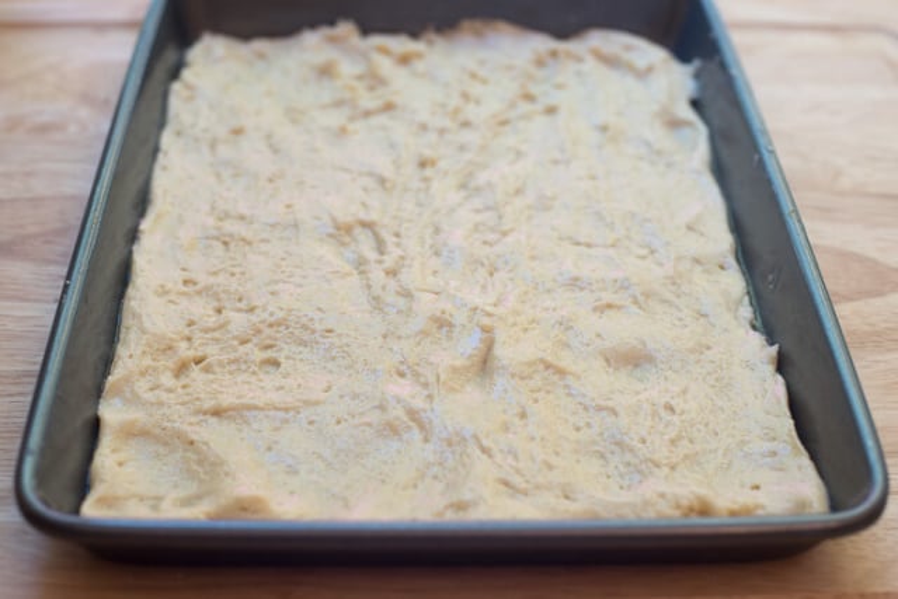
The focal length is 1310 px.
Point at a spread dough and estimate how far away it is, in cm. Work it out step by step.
Pixel: (441, 291)
Edges: (132, 274), (749, 313)
Apparent size = √((749 - 132)² + (313 - 274)²) = 618 px
Physical size ≈ 21.5 cm
Distance from the camera = focal length · physical size / apparent size = 1310 · 21.5 / 618 = 45.6 cm
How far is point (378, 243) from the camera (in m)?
0.477
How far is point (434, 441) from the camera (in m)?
0.413
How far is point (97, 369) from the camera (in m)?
0.433
